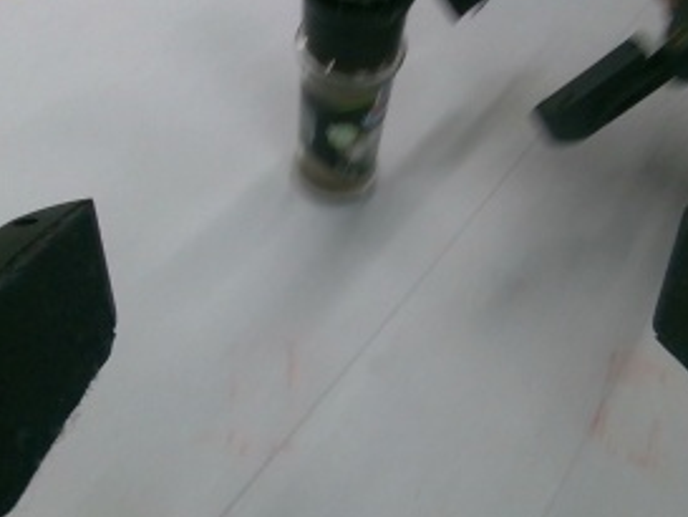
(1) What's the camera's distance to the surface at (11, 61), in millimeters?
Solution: 292 mm.
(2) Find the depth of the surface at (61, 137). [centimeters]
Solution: Maybe 26.9 cm.
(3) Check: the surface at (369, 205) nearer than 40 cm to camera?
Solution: Yes.
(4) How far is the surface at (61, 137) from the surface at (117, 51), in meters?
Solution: About 0.066 m.
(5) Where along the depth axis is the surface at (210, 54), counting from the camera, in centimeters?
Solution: 31.0 cm.
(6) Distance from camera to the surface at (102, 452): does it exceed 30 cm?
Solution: No.
